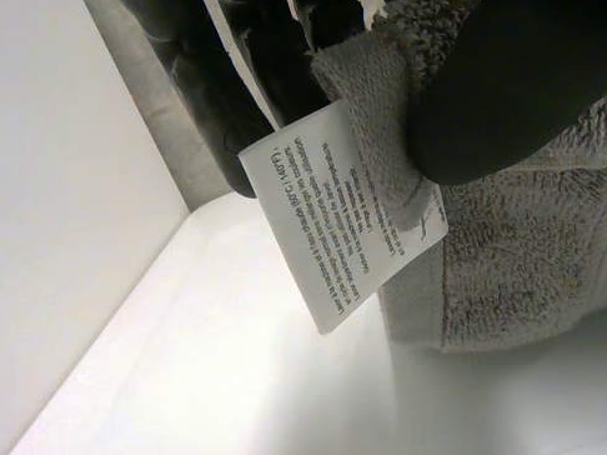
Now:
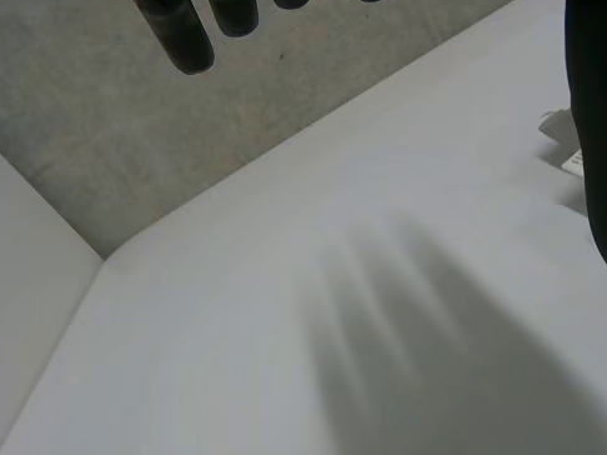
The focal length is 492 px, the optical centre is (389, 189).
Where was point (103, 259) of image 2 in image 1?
[189, 211]
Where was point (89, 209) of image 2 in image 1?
[189, 160]
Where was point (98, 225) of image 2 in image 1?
[193, 177]
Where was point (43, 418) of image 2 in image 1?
[117, 348]
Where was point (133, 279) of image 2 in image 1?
[218, 237]
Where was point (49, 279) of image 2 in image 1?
[143, 216]
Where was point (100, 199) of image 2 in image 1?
[201, 153]
